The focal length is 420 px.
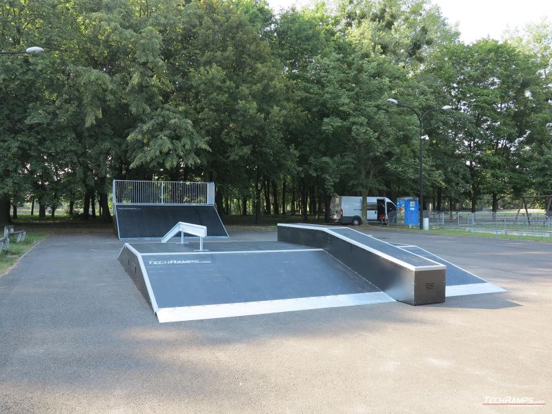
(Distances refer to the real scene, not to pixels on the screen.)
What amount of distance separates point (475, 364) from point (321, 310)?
2.86 meters

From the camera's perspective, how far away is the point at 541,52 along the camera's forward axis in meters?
44.7

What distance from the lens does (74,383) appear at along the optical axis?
13.3ft

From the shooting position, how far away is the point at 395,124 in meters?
31.7

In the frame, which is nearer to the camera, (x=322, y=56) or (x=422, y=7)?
(x=322, y=56)

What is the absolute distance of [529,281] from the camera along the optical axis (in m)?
9.88

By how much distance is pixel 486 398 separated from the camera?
379 cm

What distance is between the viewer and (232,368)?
4.48 meters

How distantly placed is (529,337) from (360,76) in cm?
2874

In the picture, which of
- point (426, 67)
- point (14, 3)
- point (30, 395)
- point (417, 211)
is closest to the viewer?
point (30, 395)

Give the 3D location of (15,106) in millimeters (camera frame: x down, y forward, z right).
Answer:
(-5459, 22609, -14163)

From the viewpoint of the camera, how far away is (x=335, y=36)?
3566 cm

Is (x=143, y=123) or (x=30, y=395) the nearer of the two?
(x=30, y=395)

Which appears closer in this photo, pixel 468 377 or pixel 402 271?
pixel 468 377

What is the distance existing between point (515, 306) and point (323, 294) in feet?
11.0

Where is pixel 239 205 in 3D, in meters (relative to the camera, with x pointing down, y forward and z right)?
(-0.16, 65.62, -5.83)

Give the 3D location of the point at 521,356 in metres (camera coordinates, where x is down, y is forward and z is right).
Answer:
(1.74, 4.85, 2.86)

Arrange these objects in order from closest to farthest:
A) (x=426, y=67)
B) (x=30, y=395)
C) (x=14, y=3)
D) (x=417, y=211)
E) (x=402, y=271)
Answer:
(x=30, y=395), (x=402, y=271), (x=14, y=3), (x=417, y=211), (x=426, y=67)

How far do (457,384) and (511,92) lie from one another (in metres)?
44.9

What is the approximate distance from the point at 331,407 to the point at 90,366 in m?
2.63

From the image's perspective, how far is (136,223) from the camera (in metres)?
21.5

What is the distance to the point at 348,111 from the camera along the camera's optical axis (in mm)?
30750

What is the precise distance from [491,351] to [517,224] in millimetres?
25911
